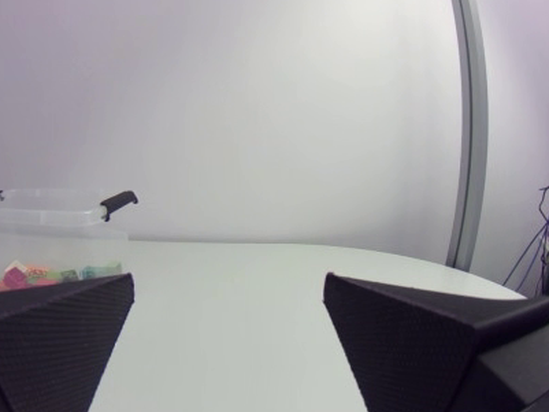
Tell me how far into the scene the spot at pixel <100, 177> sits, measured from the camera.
0.73 metres
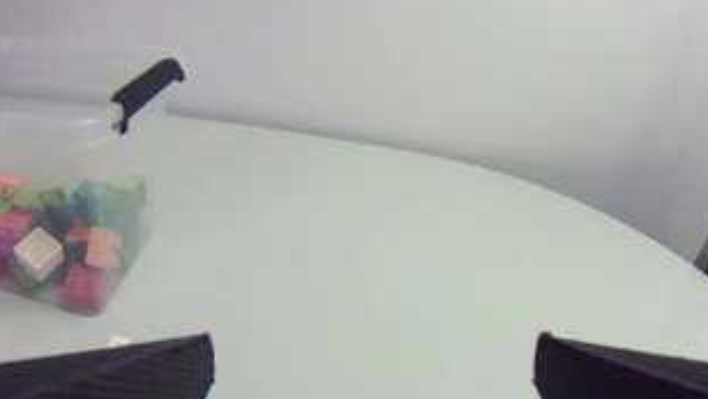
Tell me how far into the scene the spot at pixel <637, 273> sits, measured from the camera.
0.58 metres
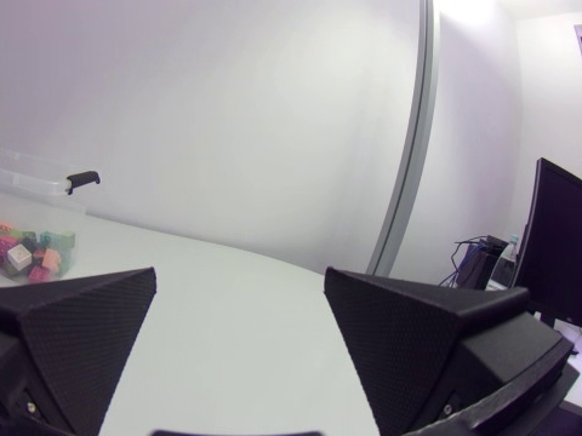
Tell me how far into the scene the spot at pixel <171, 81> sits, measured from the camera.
0.64 metres
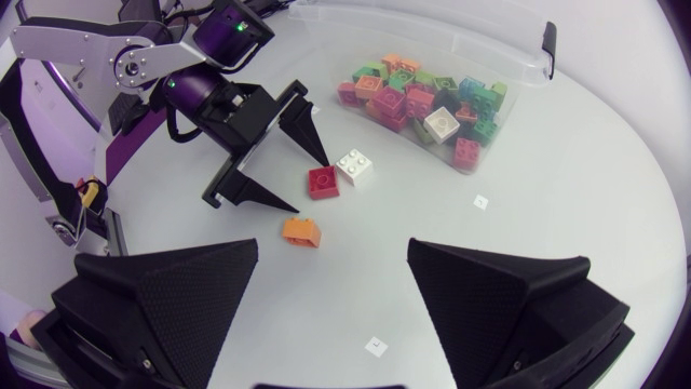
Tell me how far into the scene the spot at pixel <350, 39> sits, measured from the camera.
0.23 metres
